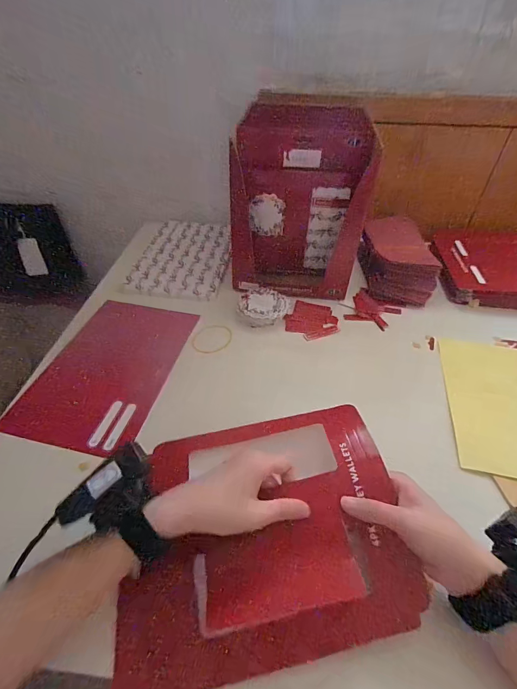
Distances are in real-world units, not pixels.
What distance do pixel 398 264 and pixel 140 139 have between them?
537 mm

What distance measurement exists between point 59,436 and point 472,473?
460mm

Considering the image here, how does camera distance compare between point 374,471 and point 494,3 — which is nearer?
point 374,471

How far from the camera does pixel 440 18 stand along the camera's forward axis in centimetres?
54.1

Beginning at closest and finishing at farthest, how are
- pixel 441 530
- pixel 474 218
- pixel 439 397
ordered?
pixel 441 530
pixel 439 397
pixel 474 218

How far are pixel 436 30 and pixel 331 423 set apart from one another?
666mm

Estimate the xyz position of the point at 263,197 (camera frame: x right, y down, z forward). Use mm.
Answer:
(7, -233, 534)

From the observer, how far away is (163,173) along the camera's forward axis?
698 mm

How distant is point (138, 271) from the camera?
63.0cm

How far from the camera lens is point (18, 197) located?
1.693ft

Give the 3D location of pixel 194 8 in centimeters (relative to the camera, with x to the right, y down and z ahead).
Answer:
(-10.5, -55.3, 55.3)

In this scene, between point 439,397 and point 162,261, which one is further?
point 162,261

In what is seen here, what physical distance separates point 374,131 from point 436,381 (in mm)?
473

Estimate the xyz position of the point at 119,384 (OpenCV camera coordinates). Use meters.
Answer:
(-0.187, 0.054, 0.452)

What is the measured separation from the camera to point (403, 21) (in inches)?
21.53

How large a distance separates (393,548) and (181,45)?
789mm

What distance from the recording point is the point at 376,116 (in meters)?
0.612

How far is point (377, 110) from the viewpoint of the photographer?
609 millimetres

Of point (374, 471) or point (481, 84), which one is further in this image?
point (481, 84)

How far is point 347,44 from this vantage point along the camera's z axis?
22.65 inches

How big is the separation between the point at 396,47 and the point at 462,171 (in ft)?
0.824

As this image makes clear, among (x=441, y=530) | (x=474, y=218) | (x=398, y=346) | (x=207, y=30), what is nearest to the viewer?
(x=441, y=530)

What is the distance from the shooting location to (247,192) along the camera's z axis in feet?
1.743
